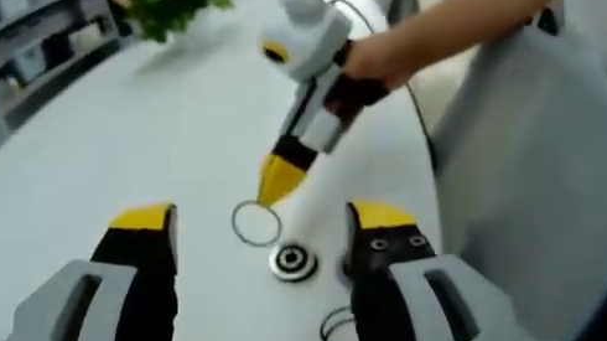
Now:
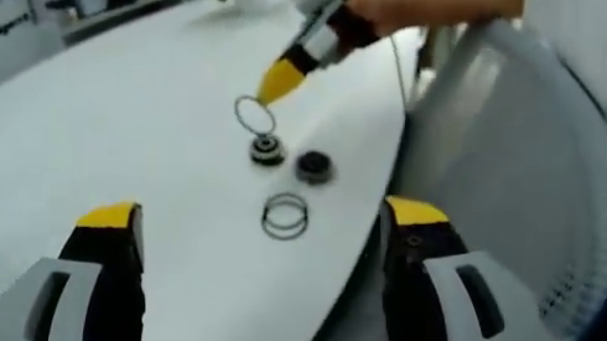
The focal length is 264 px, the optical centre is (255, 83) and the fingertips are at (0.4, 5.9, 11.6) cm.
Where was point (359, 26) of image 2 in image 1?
[364, 88]
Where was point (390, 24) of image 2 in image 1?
[400, 73]
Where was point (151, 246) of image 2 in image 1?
out of view
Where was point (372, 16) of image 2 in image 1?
[378, 73]
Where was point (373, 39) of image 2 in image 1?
[382, 94]
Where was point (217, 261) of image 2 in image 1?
out of view
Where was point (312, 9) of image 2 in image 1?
[302, 78]
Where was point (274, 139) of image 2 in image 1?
[299, 249]
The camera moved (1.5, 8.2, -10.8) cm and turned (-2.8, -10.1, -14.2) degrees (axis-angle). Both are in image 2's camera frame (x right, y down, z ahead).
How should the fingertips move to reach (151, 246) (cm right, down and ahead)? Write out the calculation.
In image 1: out of view, so can't triangulate
Estimated depth ≈ 20.9 cm
Right of the camera ≈ -10.2 cm
Down from the camera ≈ 16.0 cm
From the fingertips = (right, down, depth) - fingertips = (-10.2, 16.0, 20.9) - (0.4, 5.9, 11.6) = (-10.6, 10.1, 9.3) cm
Would the fingertips close on that exact spot? no
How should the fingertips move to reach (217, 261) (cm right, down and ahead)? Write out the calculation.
In image 1: out of view, so can't triangulate
Estimated depth ≈ 19.7 cm
Right of the camera ≈ -3.4 cm
Down from the camera ≈ 16.0 cm
From the fingertips = (right, down, depth) - fingertips = (-3.4, 16.0, 19.7) - (0.4, 5.9, 11.6) = (-3.8, 10.1, 8.1) cm
Would the fingertips close on that exact spot? no
